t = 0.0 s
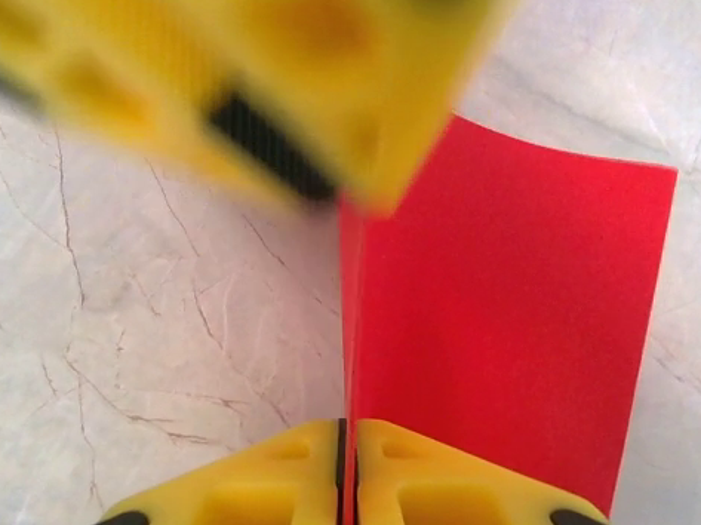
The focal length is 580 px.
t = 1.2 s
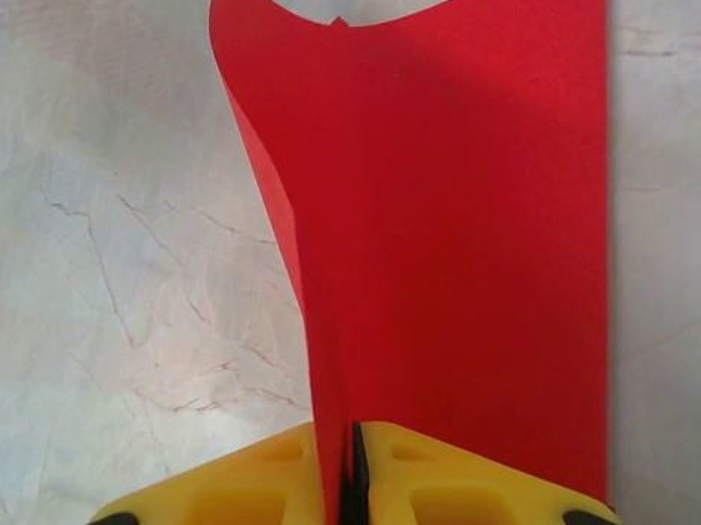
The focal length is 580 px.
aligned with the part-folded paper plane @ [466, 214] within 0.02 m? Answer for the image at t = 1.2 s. no
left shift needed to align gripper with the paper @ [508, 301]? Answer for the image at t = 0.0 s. no
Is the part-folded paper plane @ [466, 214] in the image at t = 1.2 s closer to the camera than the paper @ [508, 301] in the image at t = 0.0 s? yes
